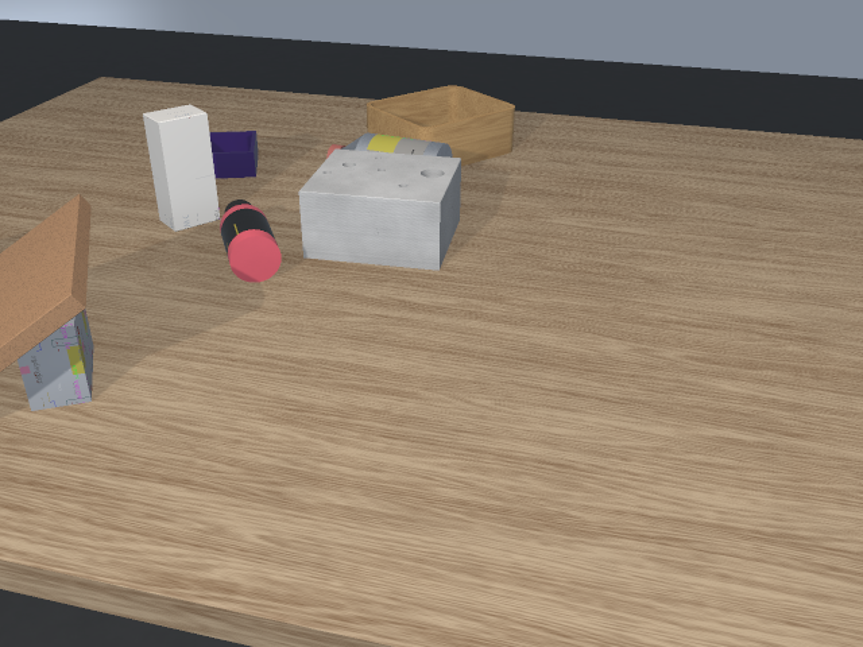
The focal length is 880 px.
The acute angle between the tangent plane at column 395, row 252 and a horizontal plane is 90°.
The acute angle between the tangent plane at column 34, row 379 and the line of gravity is 0°.
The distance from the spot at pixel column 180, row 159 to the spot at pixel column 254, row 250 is 6.1 in.
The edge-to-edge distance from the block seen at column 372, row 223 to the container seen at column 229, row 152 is 5.6 in.
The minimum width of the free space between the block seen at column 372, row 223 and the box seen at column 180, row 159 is 4.5 in.
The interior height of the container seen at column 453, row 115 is 2.0 in.
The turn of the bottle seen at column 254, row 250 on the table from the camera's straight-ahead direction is 18°.
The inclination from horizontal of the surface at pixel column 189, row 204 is 90°.
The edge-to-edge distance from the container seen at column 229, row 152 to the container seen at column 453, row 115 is 5.4 in.
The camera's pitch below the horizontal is 30°.
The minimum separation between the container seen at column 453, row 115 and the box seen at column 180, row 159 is 9.8 in.
